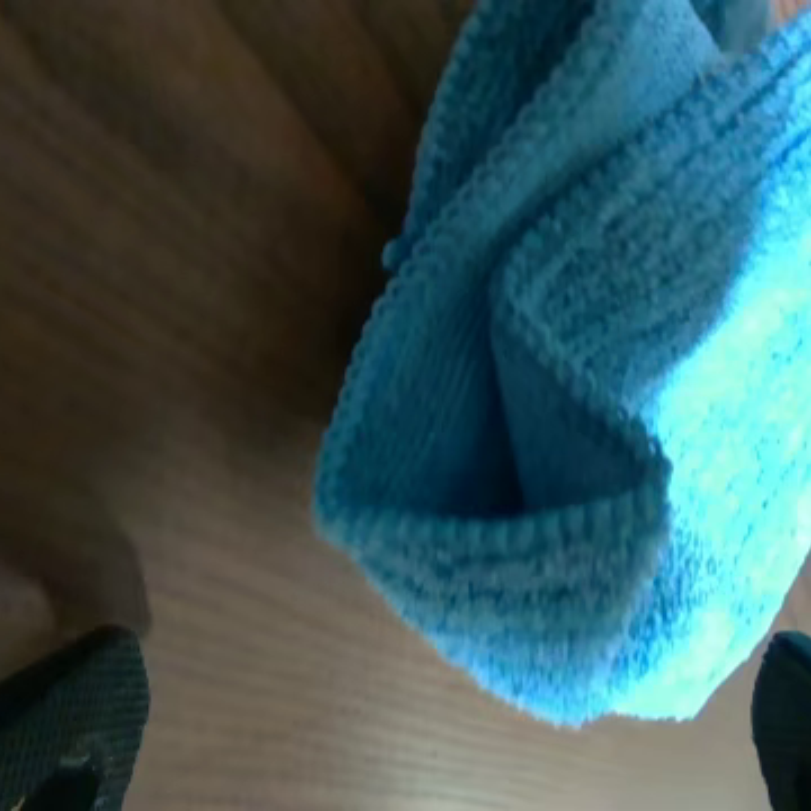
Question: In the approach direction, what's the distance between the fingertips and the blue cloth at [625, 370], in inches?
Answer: 0.9 inches

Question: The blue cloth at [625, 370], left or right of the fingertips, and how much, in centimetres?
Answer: Right: 2.6 centimetres

